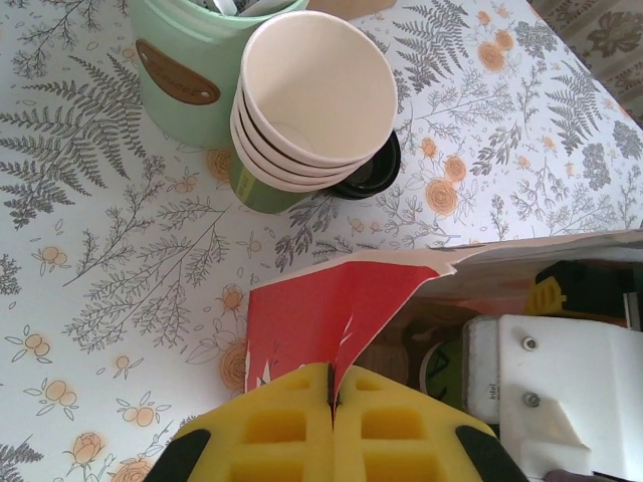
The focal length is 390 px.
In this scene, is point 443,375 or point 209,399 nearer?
point 443,375

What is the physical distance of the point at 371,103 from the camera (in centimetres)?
23.0

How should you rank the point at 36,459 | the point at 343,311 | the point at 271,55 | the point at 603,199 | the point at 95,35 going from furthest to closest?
the point at 603,199
the point at 95,35
the point at 36,459
the point at 271,55
the point at 343,311

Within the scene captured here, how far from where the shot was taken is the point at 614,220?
510 millimetres

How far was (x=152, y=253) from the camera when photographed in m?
0.31

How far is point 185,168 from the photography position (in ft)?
1.08

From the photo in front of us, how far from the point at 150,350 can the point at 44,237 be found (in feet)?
0.37

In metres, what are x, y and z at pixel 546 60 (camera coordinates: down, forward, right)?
(-0.247, 0.530, 0.302)

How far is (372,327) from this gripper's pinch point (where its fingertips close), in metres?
0.02

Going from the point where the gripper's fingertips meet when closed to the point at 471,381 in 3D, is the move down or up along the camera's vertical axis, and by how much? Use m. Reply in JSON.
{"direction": "down", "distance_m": 0.022}

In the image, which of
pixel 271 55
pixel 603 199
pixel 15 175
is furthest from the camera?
pixel 603 199

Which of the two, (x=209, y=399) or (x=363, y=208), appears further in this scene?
(x=363, y=208)

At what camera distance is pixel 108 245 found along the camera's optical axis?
29.6 cm

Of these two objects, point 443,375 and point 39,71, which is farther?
point 39,71

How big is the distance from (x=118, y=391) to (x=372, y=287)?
0.27 meters

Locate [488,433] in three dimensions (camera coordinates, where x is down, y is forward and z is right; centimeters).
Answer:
(3.1, 6.2, 2.6)

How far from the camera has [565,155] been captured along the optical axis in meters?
0.50

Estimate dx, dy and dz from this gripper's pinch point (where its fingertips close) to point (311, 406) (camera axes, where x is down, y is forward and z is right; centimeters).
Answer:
(-0.4, -2.2, -0.4)

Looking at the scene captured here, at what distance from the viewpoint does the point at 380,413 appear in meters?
0.07

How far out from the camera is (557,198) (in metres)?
0.48

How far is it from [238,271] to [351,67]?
7.15 inches

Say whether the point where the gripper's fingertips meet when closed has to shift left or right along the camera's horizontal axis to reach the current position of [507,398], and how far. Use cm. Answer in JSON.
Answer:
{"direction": "right", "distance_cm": 6.7}

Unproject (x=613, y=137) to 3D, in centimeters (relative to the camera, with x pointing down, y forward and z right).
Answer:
(-14.8, 54.6, 40.7)

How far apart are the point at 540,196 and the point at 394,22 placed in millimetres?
268

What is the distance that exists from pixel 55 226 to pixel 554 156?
0.54 meters

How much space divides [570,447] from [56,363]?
0.30m

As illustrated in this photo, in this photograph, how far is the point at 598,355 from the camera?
0.465ft
